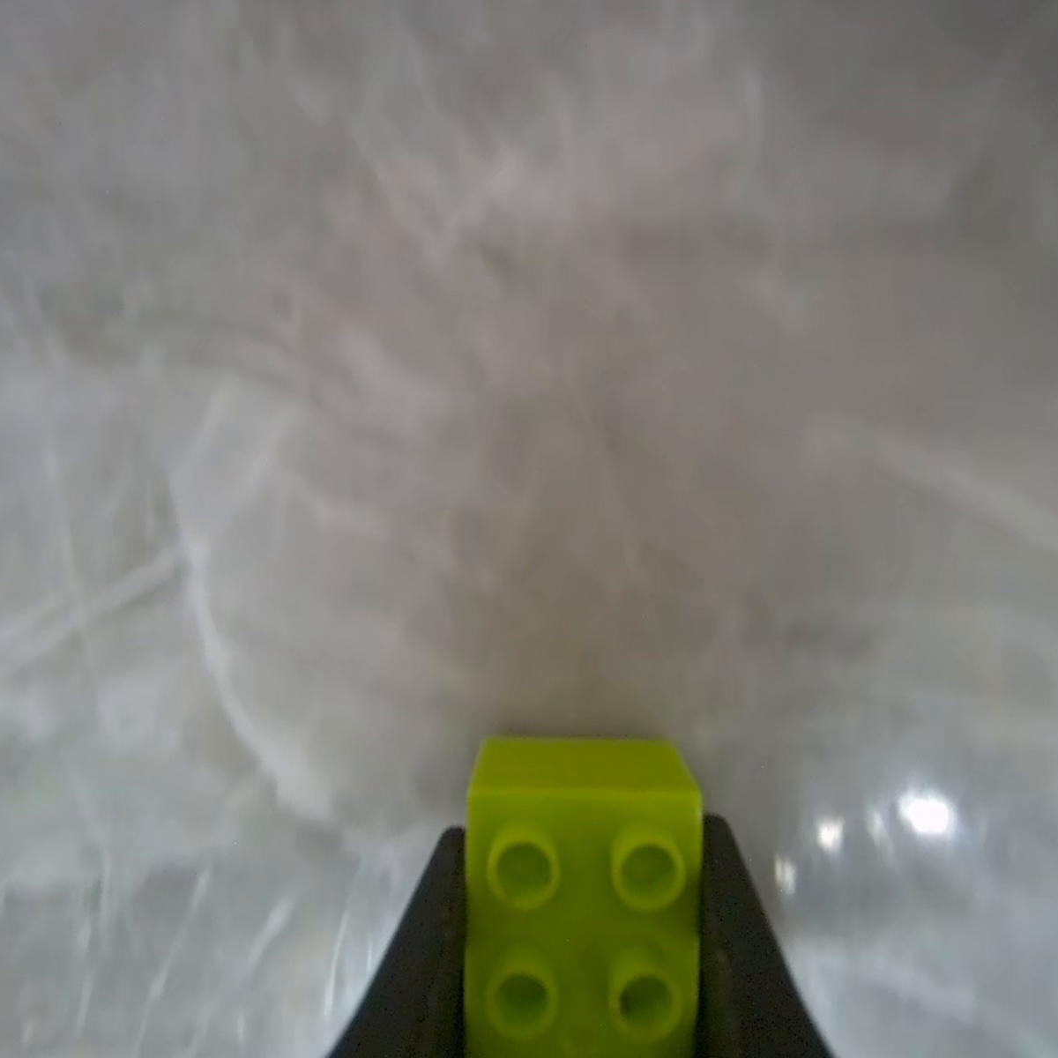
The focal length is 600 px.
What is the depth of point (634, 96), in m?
0.093
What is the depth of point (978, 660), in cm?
9.3
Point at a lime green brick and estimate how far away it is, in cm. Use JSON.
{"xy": [581, 809], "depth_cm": 7.9}
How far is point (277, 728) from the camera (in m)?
0.106
